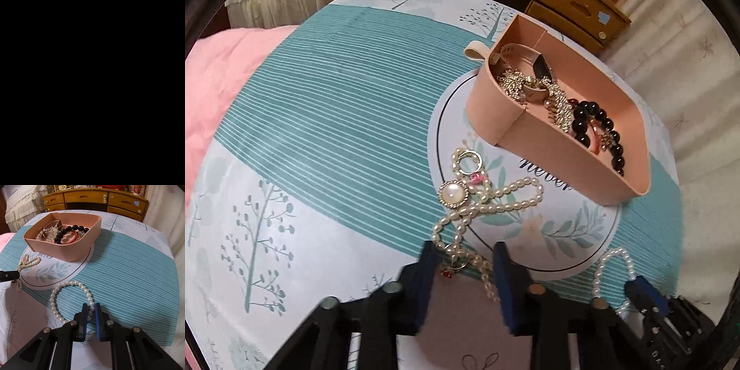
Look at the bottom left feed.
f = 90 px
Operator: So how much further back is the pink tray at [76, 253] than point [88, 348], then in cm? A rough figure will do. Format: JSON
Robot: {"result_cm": 5}
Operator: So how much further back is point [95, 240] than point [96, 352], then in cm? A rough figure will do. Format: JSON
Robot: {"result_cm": 10}
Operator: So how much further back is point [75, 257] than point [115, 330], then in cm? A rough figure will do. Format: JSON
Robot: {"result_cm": 9}
